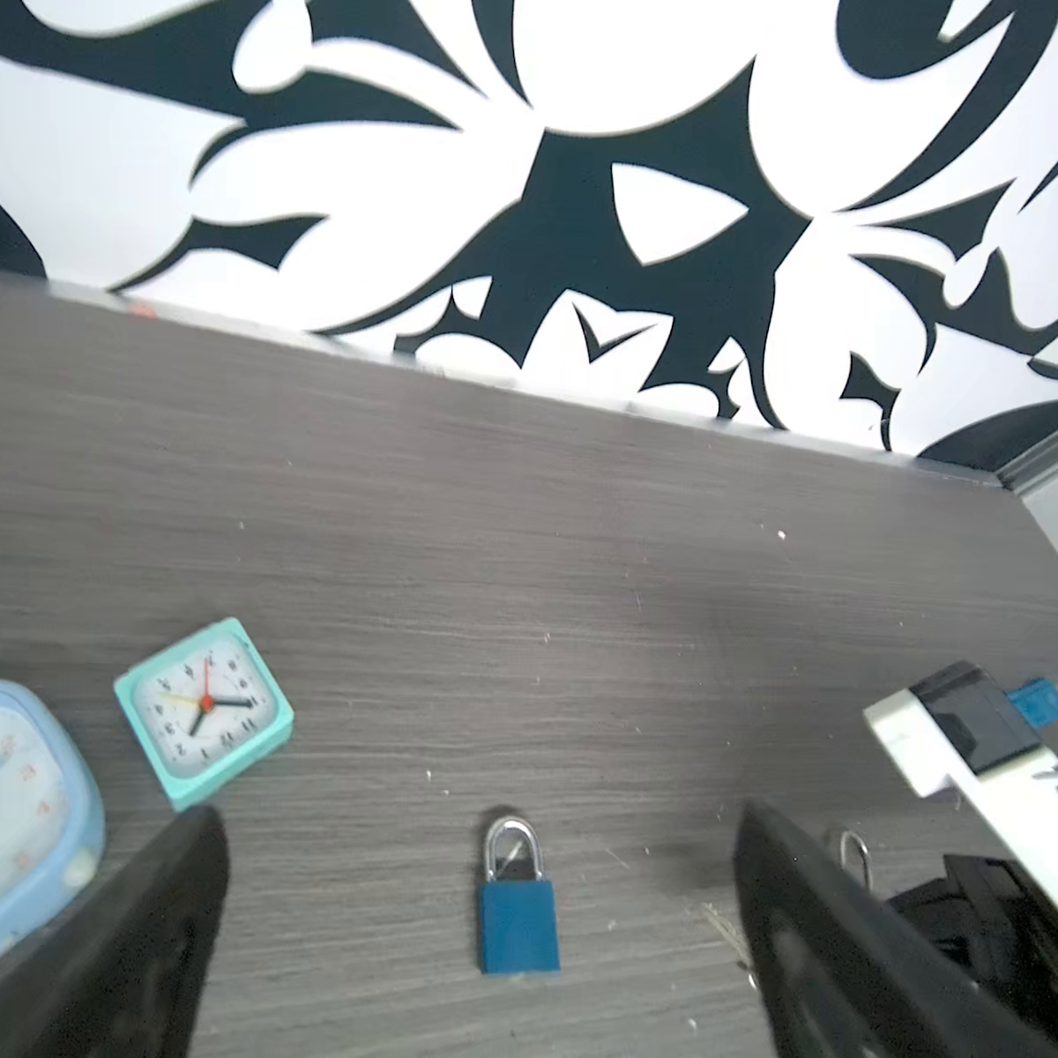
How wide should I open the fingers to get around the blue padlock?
1.4 inches
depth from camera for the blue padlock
11.2 inches
